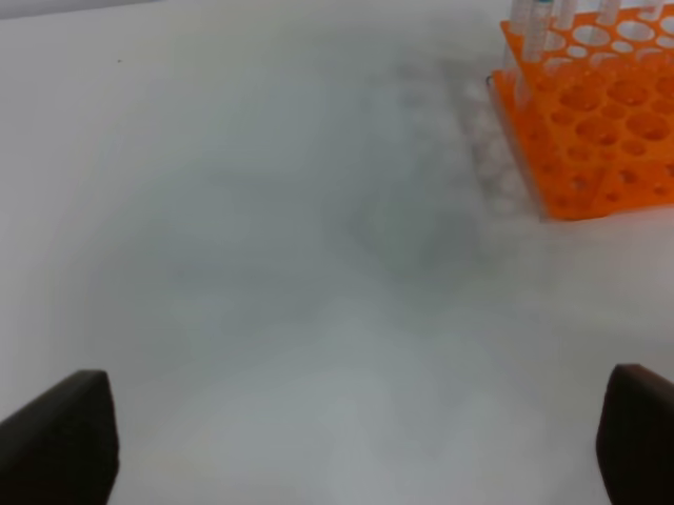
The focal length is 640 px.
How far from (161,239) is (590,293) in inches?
10.73

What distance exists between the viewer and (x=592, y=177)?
410 mm

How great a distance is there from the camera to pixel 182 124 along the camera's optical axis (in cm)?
49.3

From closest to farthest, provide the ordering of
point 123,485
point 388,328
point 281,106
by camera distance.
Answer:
1. point 123,485
2. point 388,328
3. point 281,106

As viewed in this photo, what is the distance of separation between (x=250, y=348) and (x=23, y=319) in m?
0.136

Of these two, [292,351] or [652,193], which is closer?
[292,351]

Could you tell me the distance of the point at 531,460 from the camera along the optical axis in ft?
1.078

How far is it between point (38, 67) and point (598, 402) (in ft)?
1.611

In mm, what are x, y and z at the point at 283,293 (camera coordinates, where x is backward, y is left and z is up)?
(-394, 33, -28)

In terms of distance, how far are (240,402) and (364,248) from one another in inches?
5.06

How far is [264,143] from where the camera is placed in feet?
1.576

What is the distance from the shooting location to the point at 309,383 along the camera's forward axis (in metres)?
0.355

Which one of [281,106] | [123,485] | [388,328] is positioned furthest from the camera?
[281,106]

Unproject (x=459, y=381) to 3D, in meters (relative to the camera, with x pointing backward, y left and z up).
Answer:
(-0.356, -0.068, -0.074)

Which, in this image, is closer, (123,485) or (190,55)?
(123,485)

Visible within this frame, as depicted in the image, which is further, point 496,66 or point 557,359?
point 496,66

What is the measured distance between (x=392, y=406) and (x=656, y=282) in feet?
0.614

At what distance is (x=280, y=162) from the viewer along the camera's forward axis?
1.533ft

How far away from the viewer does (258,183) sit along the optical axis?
453 mm

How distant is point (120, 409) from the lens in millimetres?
345

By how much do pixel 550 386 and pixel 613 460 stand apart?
10.00 inches

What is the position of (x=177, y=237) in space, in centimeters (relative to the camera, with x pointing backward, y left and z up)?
(-42.2, 10.5, 0.7)

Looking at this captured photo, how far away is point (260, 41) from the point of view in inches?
22.19
